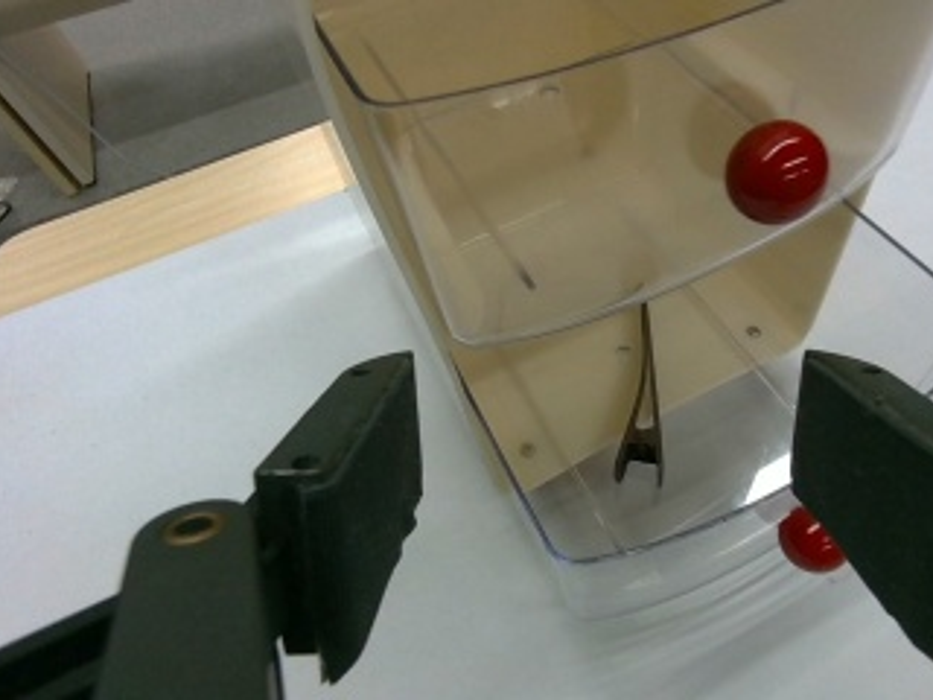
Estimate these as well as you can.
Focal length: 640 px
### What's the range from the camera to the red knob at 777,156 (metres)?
I'd estimate 0.11 m.

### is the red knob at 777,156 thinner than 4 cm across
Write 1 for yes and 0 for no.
1

